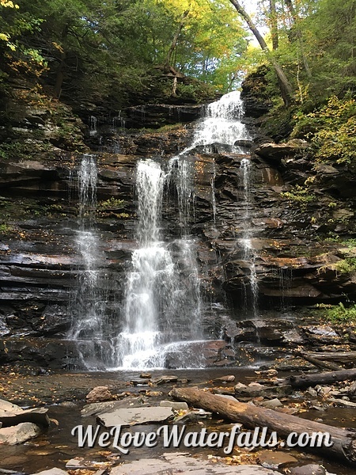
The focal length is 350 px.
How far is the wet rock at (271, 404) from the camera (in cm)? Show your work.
Edges: (260, 405), (280, 401)
Physical size ≈ 29.6 cm
Size in pixels = sqrt((280 - 260)^2 + (405 - 401)^2) = 20 px
Depth = focal length * physical size / size in pixels = 350 * 29.6 / 20 = 518.0 cm
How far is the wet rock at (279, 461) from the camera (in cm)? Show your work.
Edges: (256, 457), (296, 462)
Physical size ≈ 37.2 cm
Size in pixels = sqrt((296 - 256)^2 + (462 - 457)^2) = 40 px
Depth = focal length * physical size / size in pixels = 350 * 37.2 / 40 = 325.5 cm
